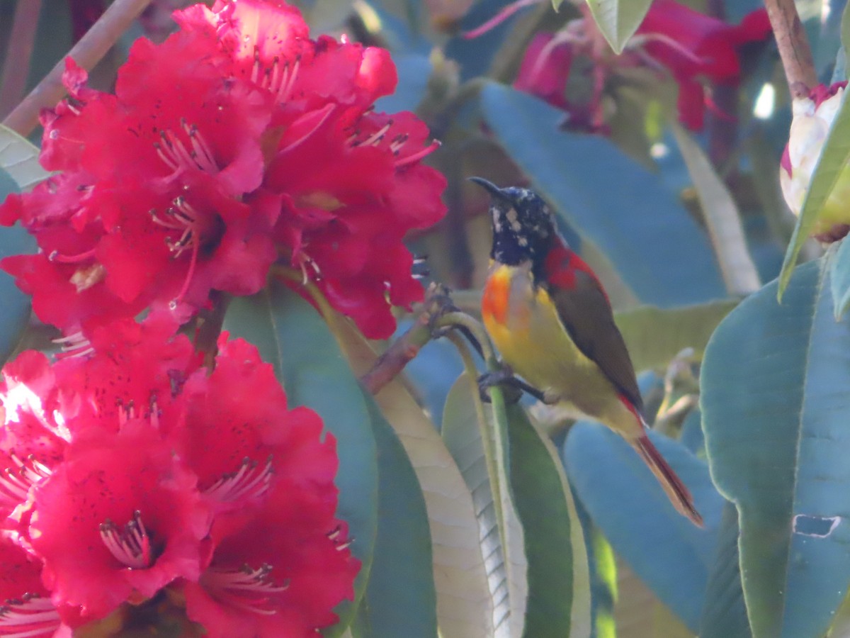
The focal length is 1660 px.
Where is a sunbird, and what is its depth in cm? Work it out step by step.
Position in the image: (562, 327)
Opposite edges: (472, 177), (697, 524)
Apparent span = sqrt((697 - 472)**2 + (524 - 177)**2) = 414 px
Real span ~ 11.7 cm
Distance = focal length * real span / apparent span = 1660 * 11.7 / 414 = 46.9 cm
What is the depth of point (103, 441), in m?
0.264
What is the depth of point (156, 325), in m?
0.276
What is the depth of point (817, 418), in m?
0.310
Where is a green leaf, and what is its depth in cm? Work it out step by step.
Position in the image: (608, 200)
Opposite edges: (484, 88), (715, 298)
Apparent span = sqrt((715 - 484)**2 + (298 - 88)**2) = 312 px
Real span ~ 8.8 cm
Distance = focal length * real span / apparent span = 1660 * 8.8 / 312 = 46.8 cm
